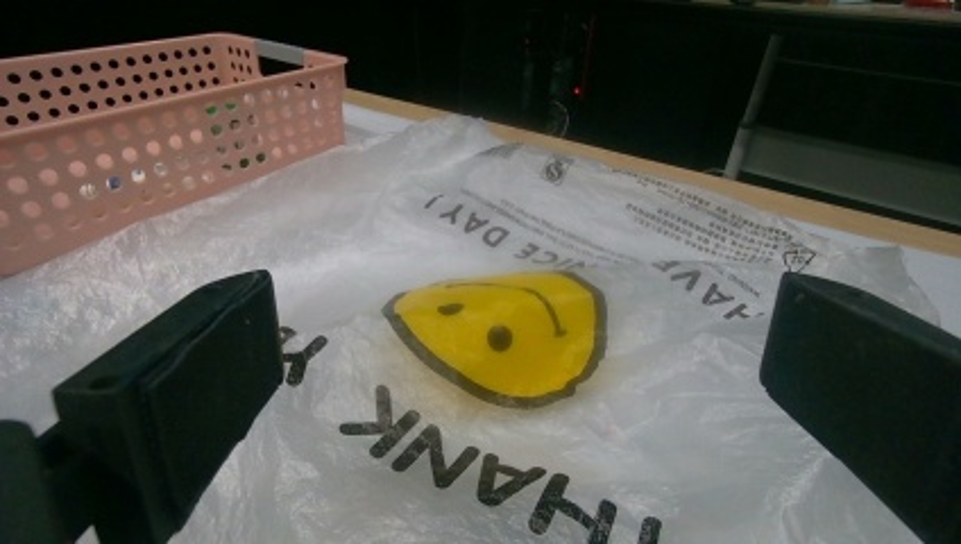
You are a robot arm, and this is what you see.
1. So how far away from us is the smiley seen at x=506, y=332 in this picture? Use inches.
8.9
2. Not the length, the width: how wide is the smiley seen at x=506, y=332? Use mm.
94
